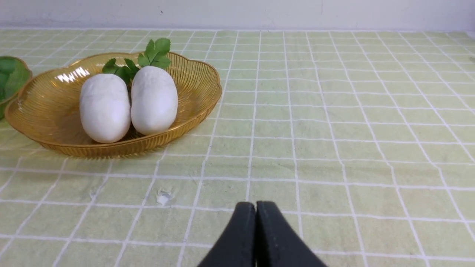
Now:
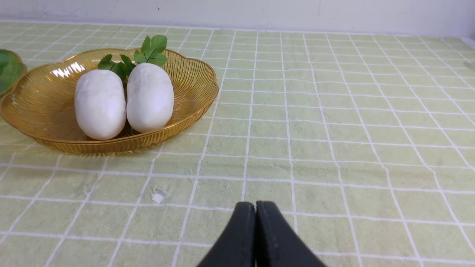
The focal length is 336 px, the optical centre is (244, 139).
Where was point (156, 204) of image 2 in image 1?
[161, 206]
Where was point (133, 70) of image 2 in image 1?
[137, 73]
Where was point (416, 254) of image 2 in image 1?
[421, 253]
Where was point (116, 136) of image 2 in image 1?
[121, 139]
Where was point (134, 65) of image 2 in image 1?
[138, 68]
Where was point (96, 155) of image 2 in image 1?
[101, 158]
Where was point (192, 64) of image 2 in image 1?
[196, 66]
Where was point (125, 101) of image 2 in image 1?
[129, 105]
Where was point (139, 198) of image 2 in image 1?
[144, 200]
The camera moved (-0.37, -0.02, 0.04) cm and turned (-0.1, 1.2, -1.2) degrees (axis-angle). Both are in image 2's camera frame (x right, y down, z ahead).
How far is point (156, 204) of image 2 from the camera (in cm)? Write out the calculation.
Same point in image 1: (161, 206)
Lens distortion: small
With the camera's turn undone = (161, 206) rotated by (0.1, -1.2, 1.2) degrees = (152, 204)
Parallax in x = 152 − 156 = -4 px, too small to triangulate
Estimated depth ≈ 30.9 cm
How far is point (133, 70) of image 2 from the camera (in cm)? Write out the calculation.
Same point in image 1: (137, 73)
Lens distortion: small
With the camera's turn undone = (137, 73) rotated by (0.1, -1.2, 1.2) degrees = (131, 70)
Parallax in x = 131 − 133 = -2 px, too small to triangulate
Estimated depth ≈ 42.7 cm
